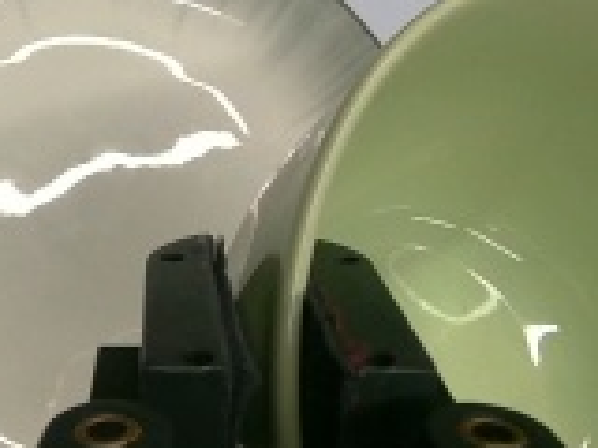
The spot at pixel (136, 1) to the spot at pixel (495, 240), how far?
A: 3 in
B: 5 in
B

The spot at pixel (356, 334) to the spot at pixel (196, 117), how far?
A: 7 in
B: 3 in
A

The spot at pixel (491, 222) to the spot at pixel (375, 46), how far?
A: 6 in
B: 3 in
C: 2 in
B

